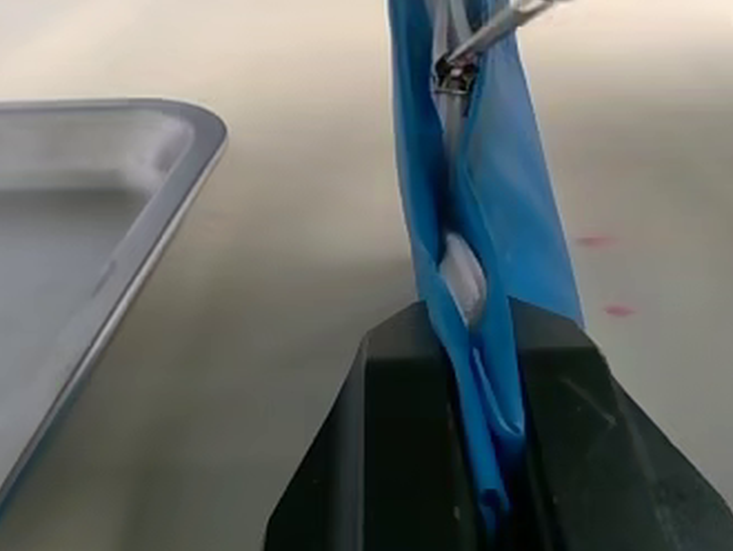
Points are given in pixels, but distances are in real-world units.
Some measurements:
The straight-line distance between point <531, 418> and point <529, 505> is 0.7 centimetres.
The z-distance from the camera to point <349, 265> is 24.6 centimetres.
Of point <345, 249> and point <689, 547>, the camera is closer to point <689, 547>.
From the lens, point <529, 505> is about 6.4 centimetres away.
